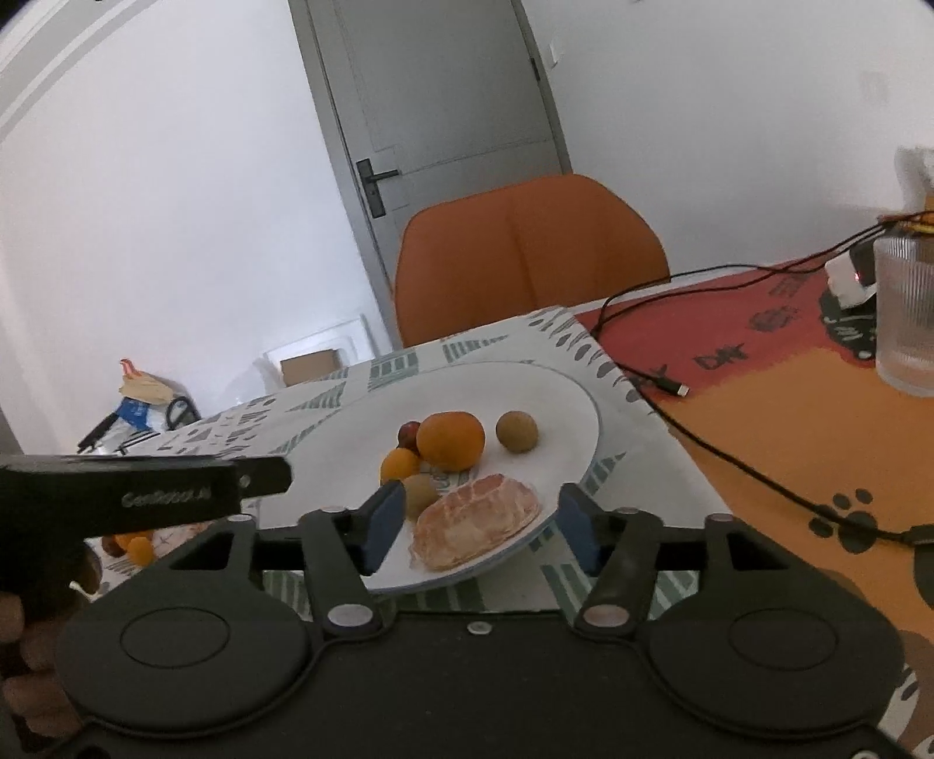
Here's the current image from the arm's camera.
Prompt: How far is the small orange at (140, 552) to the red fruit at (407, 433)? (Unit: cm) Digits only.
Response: 24.9

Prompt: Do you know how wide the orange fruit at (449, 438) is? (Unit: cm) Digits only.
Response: 4.1

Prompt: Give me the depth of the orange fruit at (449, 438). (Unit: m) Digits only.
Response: 0.258

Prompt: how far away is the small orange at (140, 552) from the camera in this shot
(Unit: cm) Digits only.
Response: 25.3

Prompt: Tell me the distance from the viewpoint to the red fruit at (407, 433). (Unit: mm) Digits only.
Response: 288

